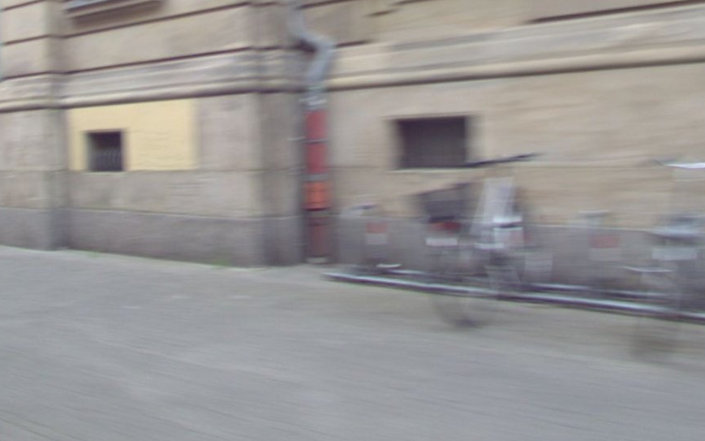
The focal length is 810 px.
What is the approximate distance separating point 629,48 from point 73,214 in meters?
6.65

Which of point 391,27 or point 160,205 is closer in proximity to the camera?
point 391,27

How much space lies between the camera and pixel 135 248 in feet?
29.9

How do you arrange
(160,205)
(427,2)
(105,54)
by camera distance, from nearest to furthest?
(427,2) → (160,205) → (105,54)

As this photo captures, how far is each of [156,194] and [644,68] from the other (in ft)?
17.0

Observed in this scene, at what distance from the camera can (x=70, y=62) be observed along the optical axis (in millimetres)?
10088

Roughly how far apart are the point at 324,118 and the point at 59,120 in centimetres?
381

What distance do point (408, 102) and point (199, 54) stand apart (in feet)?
8.35

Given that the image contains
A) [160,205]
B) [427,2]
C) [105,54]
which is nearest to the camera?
[427,2]

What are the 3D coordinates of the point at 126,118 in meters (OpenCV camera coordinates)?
(-2.62, -1.14, 9.12)

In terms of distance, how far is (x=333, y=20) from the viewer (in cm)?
838

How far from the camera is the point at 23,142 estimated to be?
32.8 ft

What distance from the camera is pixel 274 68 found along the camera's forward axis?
26.9 ft

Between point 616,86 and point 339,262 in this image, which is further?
point 339,262

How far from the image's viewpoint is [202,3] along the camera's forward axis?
858 centimetres

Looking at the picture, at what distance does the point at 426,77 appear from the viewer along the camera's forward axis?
7478 millimetres

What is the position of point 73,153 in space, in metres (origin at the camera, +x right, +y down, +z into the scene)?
(-3.47, -0.80, 9.77)

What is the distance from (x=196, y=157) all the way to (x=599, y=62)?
414cm

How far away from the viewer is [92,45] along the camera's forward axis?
9.79m

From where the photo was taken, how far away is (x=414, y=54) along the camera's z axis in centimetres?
771

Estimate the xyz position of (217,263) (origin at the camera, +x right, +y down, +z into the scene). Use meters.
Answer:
(-1.42, 0.43, 8.42)

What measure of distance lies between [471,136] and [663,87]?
1.86 meters
